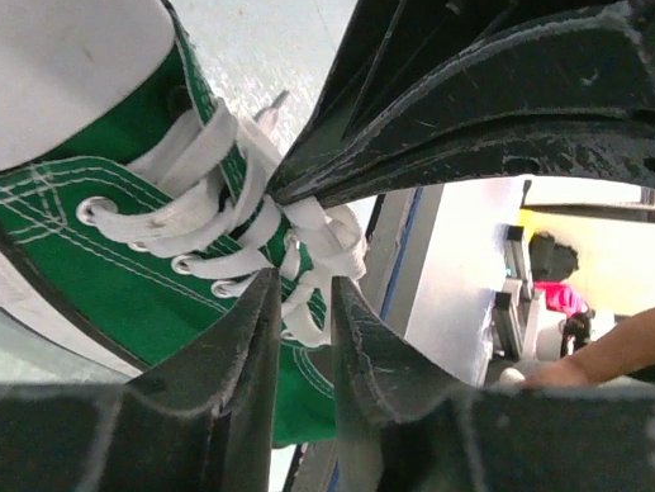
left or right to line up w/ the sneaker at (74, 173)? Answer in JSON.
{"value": "left"}
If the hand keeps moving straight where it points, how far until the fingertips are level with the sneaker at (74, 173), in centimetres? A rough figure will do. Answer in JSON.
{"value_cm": 1}
